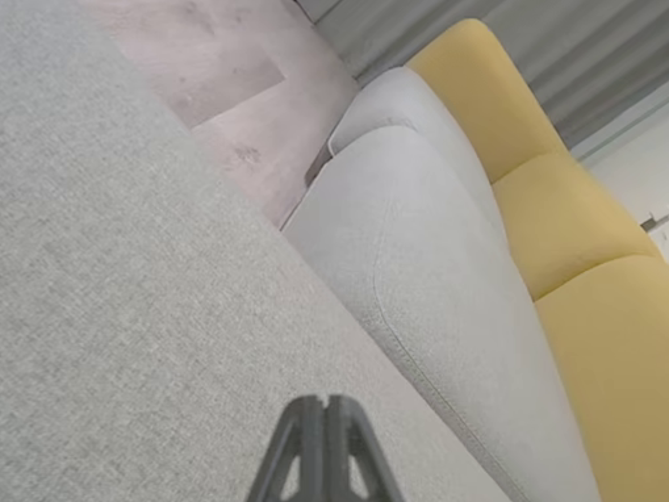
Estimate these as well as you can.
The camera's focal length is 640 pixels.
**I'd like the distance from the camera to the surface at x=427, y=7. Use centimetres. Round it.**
Looks like 351 cm.

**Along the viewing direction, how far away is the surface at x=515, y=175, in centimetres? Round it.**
Depth: 269 cm.

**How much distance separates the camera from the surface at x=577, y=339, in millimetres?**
Looks like 1436 mm.

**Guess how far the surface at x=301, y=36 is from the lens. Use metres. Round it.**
About 3.02 m from the camera.

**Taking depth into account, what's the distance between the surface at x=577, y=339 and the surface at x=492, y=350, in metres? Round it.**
They're about 0.75 m apart.

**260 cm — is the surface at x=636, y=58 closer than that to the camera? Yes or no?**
No.

